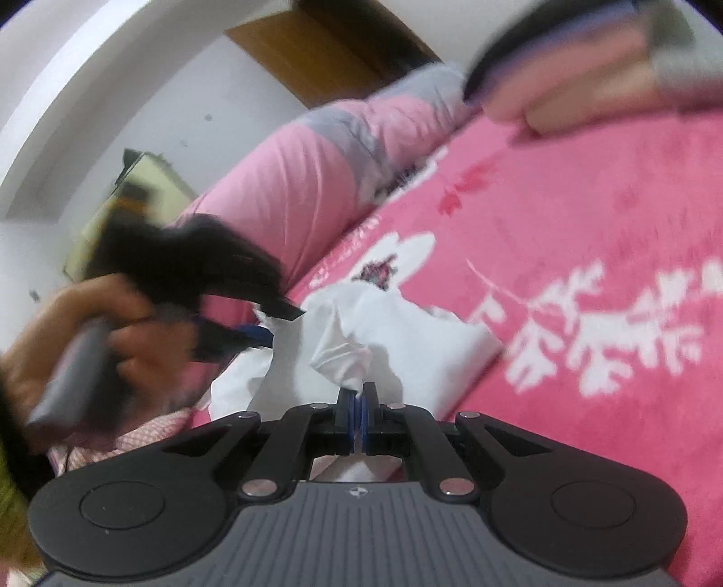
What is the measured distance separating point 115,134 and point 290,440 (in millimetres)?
3024

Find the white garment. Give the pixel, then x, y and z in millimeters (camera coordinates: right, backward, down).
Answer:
(406, 329), at (24, -172, 9)

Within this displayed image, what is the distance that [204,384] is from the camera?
628mm

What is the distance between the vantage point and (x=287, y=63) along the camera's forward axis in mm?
1750

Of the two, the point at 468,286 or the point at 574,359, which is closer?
the point at 574,359

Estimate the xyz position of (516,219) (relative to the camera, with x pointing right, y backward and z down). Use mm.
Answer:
(128, -248, -75)

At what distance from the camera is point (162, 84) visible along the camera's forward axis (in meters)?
1.875

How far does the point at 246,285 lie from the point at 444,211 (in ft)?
0.879

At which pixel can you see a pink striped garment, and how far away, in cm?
(149, 433), 48.3 cm

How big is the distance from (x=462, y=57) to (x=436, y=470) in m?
1.941

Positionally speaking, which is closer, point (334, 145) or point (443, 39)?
point (334, 145)

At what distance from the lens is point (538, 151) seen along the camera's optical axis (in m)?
0.310

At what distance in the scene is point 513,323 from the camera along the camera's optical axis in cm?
16.1

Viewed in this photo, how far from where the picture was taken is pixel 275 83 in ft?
6.658

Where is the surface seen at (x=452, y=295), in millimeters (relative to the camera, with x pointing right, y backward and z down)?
(68, -240, -11)

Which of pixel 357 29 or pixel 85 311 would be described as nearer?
pixel 85 311

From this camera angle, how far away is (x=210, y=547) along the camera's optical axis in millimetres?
39

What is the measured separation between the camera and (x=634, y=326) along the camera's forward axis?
0.324 feet

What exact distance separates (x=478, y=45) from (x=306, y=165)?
1.353 m
